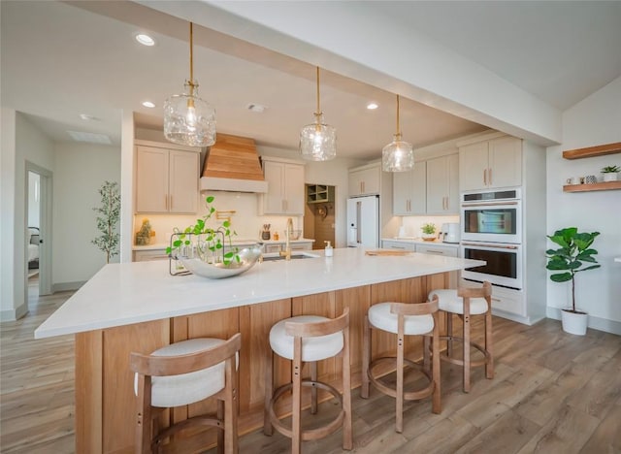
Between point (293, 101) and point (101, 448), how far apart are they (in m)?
3.18

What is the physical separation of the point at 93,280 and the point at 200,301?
0.90 meters

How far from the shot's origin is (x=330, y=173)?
5809 millimetres

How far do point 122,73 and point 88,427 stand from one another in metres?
2.70

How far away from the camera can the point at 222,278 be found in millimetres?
1662

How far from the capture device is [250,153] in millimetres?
4457

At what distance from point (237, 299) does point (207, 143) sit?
1458 millimetres

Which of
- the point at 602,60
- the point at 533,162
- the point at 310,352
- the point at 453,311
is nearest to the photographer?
the point at 310,352

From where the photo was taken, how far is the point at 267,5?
1.41 metres

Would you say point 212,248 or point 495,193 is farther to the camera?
point 495,193

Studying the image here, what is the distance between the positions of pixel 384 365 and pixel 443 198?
312 cm

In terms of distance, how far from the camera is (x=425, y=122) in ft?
12.6

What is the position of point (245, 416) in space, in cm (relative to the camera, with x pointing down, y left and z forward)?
(116, 39, 167)

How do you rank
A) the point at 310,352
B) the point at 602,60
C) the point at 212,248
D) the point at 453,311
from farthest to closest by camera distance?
the point at 602,60 > the point at 453,311 > the point at 212,248 > the point at 310,352

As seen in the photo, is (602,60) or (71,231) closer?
(602,60)

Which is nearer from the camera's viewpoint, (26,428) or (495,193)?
(26,428)

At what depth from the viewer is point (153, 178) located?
12.7 feet

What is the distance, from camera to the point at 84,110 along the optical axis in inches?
131

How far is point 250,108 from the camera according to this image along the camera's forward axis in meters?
3.31

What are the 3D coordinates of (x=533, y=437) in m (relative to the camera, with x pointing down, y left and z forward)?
(1.27, -1.34, 1.65)

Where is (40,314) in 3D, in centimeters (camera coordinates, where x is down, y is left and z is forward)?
(117, 360, 365)

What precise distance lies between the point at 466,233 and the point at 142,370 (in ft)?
13.3

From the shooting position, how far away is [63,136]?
4391 mm
